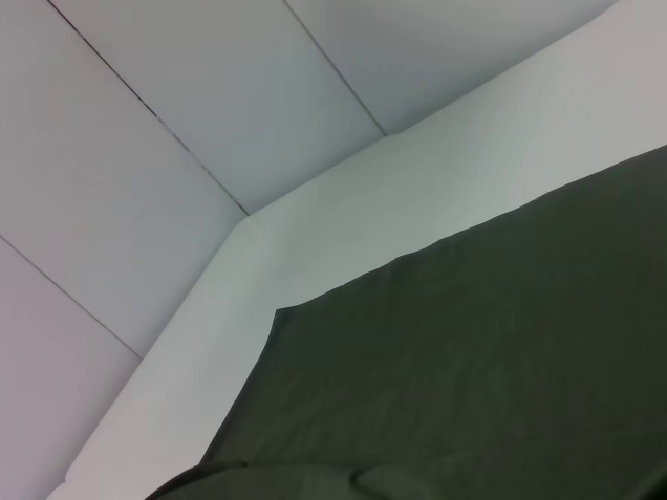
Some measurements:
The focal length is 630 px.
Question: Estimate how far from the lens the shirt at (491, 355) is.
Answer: 45.8cm

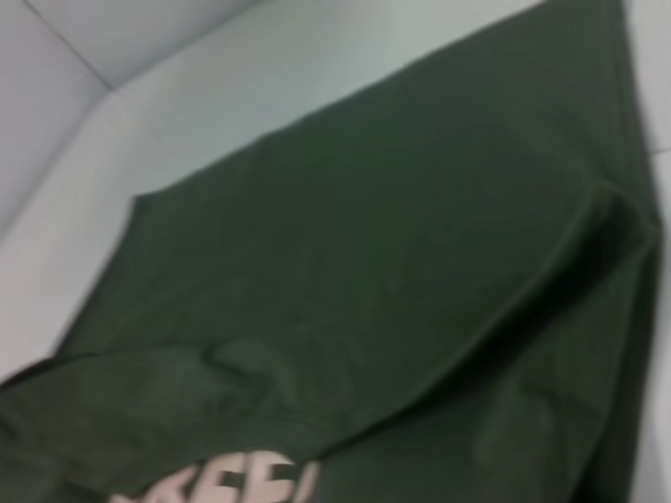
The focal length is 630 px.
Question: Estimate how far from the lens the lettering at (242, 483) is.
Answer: 34.6cm

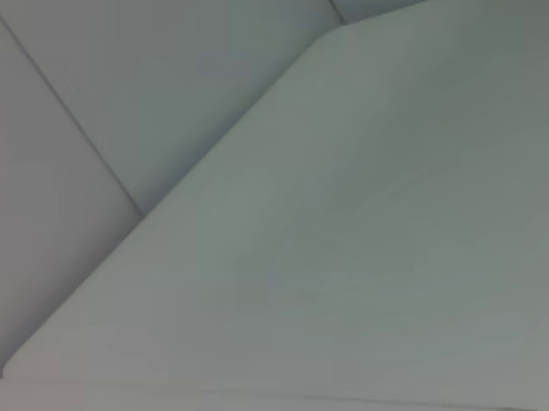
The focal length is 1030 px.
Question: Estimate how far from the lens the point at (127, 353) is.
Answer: 82.9cm

